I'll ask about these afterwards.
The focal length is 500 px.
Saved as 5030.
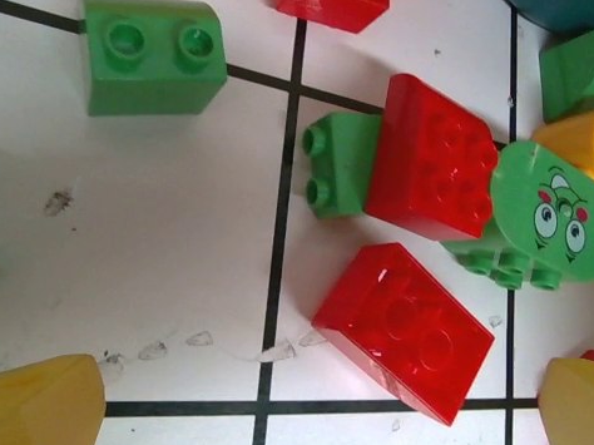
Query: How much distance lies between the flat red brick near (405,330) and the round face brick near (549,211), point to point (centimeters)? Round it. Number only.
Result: 7
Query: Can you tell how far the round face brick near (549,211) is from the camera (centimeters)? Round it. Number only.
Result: 16
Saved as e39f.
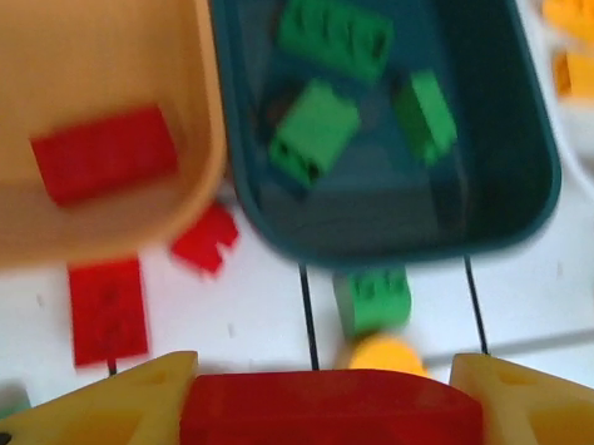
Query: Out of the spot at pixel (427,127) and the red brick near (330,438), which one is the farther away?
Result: spot at pixel (427,127)
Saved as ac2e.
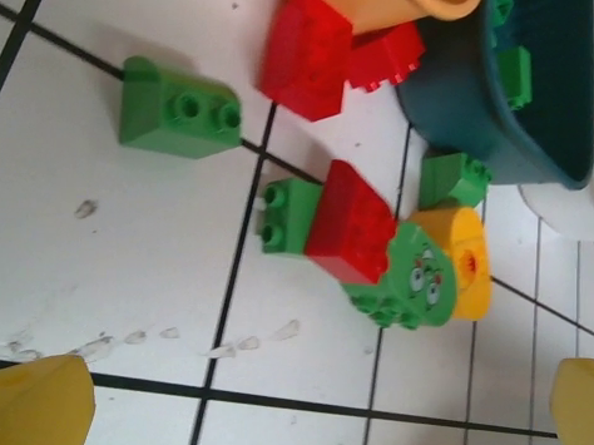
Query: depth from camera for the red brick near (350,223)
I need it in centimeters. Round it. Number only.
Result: 20
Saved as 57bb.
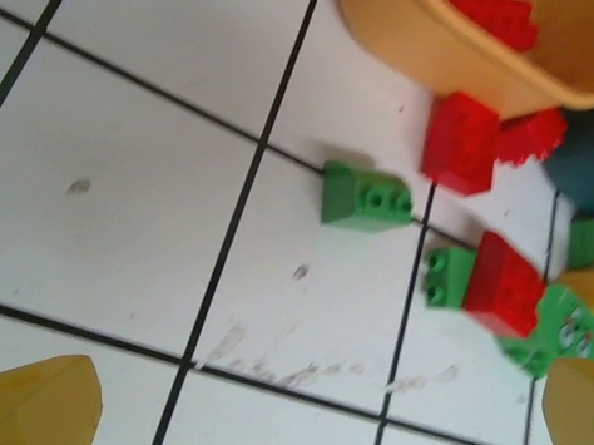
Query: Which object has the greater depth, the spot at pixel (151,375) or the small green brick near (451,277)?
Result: small green brick near (451,277)
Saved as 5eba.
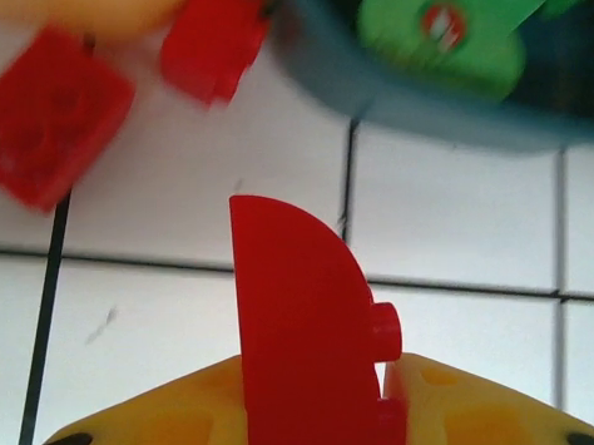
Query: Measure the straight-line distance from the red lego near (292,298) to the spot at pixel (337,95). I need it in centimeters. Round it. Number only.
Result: 12
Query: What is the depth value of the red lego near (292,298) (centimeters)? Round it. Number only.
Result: 7
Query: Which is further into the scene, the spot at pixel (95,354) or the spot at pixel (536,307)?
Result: spot at pixel (536,307)
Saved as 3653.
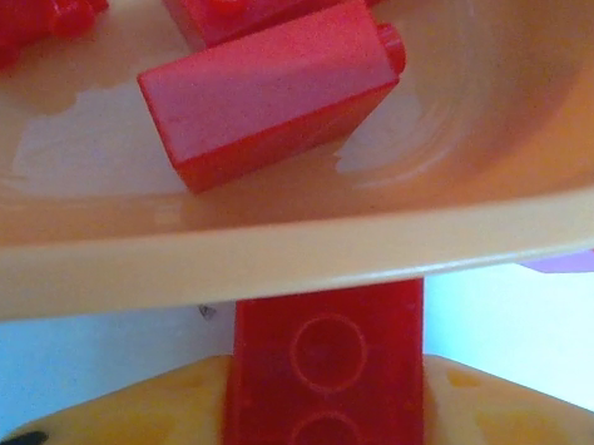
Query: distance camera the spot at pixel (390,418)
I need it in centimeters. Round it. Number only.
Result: 8
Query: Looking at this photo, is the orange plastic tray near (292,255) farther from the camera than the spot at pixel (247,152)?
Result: Nope.
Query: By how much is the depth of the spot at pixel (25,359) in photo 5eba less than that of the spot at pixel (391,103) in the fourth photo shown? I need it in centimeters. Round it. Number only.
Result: 10
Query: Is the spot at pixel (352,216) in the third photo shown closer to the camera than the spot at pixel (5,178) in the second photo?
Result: Yep.
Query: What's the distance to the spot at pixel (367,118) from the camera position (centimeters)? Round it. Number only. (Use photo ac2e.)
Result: 27
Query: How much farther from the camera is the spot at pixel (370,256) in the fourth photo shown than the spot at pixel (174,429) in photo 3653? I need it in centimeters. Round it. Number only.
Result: 18
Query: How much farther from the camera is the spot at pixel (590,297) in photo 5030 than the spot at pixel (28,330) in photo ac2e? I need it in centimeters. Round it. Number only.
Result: 6
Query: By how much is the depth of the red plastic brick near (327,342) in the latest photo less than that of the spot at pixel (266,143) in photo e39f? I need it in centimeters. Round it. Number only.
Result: 21
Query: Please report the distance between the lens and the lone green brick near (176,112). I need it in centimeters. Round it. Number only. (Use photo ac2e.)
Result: 15
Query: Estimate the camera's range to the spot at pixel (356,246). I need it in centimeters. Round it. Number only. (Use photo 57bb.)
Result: 24
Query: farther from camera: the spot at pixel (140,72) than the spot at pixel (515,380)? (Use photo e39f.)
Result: Yep.
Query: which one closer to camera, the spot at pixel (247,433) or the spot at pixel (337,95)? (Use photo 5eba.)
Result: spot at pixel (247,433)
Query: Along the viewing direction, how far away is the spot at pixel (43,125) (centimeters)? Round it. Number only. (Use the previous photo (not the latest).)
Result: 15
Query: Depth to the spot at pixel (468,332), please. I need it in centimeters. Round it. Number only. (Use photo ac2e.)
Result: 32
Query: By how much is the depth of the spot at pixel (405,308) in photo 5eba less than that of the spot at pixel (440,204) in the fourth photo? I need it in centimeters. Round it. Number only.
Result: 8
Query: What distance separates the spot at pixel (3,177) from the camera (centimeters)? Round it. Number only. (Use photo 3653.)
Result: 10
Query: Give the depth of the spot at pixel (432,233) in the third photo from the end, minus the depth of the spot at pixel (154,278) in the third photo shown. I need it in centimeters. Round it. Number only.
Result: 9
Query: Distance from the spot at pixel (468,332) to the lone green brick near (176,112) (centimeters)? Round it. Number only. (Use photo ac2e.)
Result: 25
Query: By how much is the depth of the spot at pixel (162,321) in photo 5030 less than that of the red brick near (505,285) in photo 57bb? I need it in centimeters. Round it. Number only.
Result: 10
